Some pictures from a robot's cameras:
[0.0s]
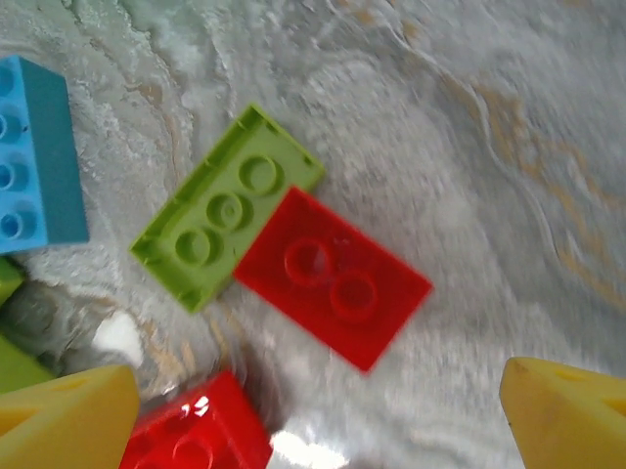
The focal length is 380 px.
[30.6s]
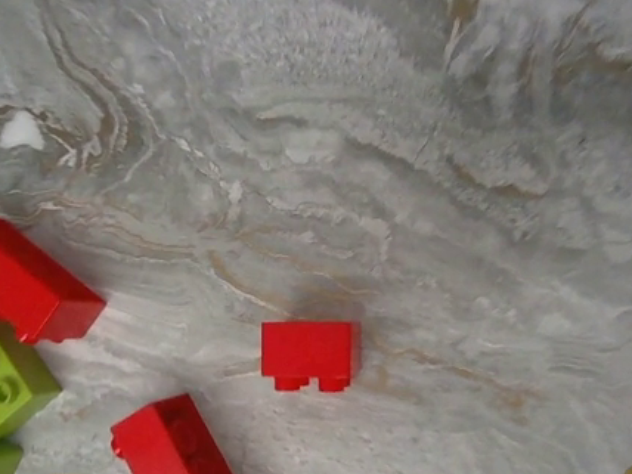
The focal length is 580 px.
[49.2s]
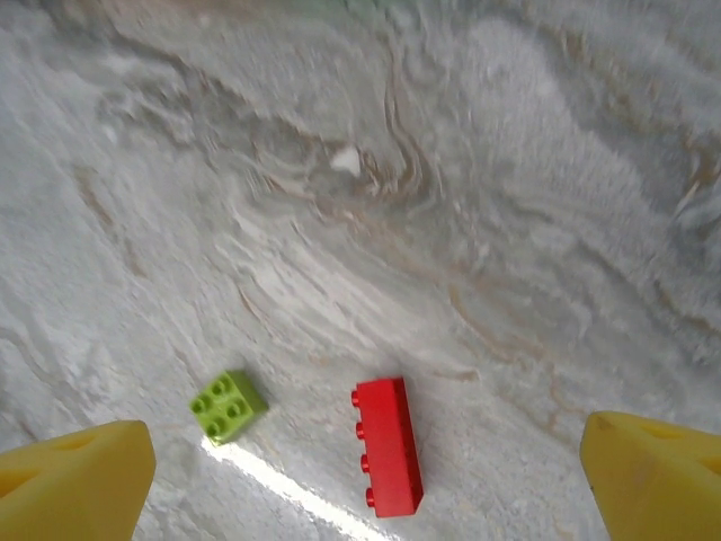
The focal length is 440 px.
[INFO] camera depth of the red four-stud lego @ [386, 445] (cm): 21.3
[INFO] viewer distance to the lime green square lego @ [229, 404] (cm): 24.9
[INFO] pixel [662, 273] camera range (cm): 22.5
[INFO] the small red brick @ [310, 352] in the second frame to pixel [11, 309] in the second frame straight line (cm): 11.6
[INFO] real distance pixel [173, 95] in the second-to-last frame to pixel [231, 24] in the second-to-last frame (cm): 3.9
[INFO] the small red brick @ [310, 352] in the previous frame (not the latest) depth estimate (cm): 19.7
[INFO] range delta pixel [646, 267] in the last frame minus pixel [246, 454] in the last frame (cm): -3.5
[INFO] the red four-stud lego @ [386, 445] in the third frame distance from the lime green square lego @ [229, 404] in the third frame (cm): 9.5
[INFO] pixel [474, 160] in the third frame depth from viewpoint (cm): 26.3
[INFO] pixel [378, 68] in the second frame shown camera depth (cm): 24.0
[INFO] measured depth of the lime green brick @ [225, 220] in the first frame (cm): 12.6
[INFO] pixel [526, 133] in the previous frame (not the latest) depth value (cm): 22.4
